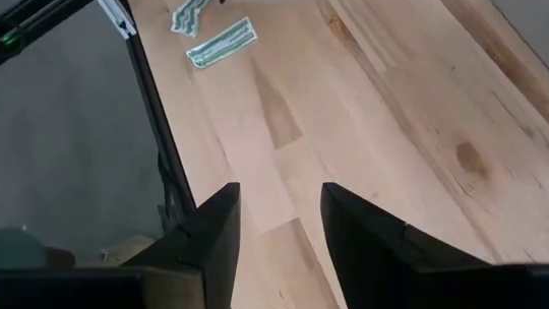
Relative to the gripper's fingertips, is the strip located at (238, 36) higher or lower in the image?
In the image, the strip located at (238, 36) appears higher than the gripper's fingertips.
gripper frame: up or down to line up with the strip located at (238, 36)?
Move the gripper up.
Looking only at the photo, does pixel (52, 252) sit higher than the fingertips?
No.
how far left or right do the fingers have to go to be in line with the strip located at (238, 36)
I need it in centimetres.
From here, 3.0 centimetres left.
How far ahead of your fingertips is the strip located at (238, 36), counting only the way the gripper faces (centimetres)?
Around 31.3 centimetres to go.
